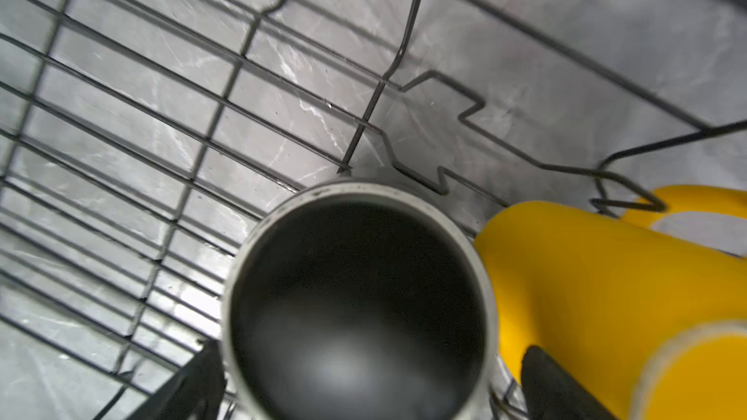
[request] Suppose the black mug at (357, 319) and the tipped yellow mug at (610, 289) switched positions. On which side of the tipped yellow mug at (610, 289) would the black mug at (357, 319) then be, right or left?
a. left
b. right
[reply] b.
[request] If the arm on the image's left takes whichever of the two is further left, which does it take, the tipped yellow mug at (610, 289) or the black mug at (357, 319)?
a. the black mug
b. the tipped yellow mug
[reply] a.
